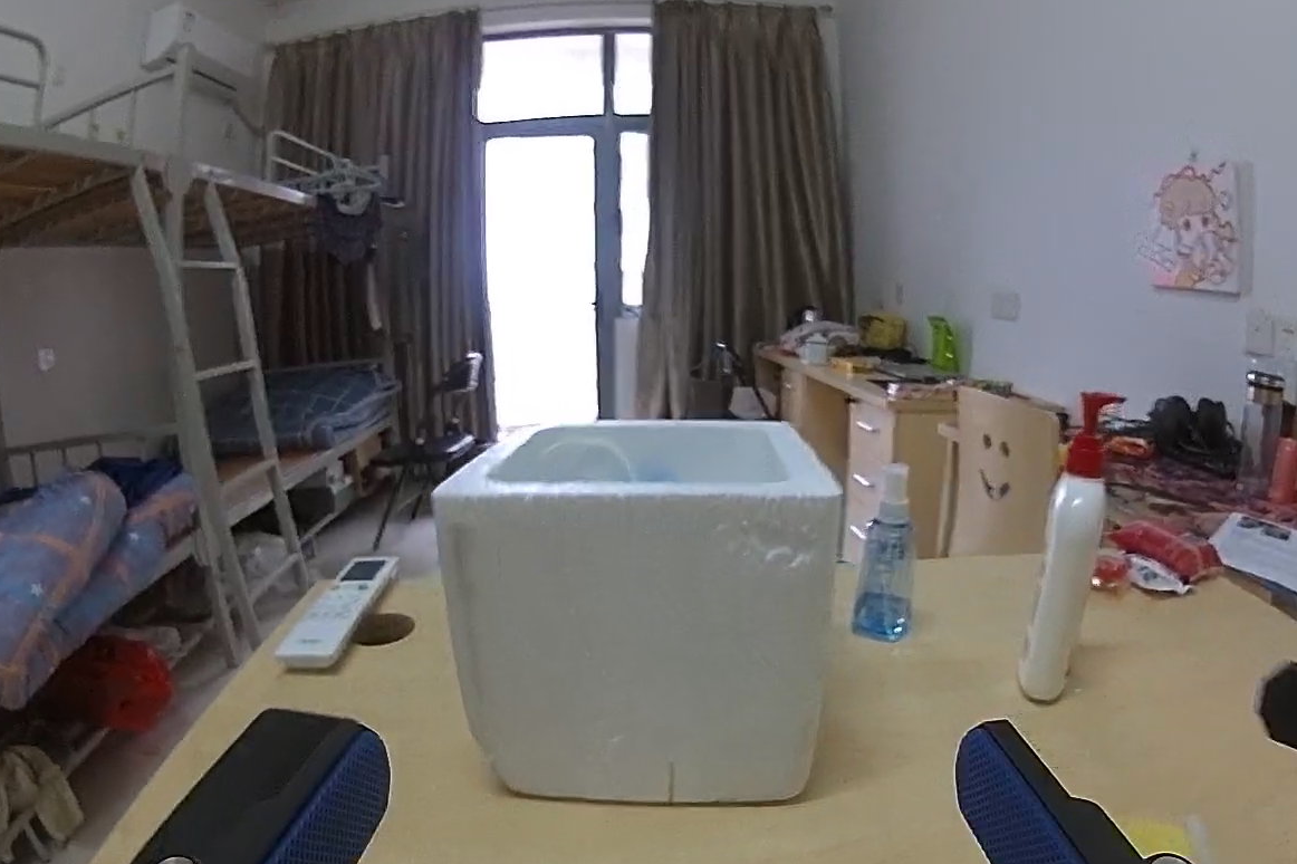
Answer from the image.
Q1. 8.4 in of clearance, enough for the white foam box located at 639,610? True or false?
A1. True

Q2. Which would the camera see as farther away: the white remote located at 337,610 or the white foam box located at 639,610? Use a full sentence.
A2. Of the white remote located at 337,610 and the white foam box located at 639,610, the more distant from the viewpoint is the white remote.

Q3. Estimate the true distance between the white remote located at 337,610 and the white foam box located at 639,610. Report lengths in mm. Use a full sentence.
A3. The white foam box located at 639,610 lies at a distance from the white remote located at 337,610 of about 316 mm.

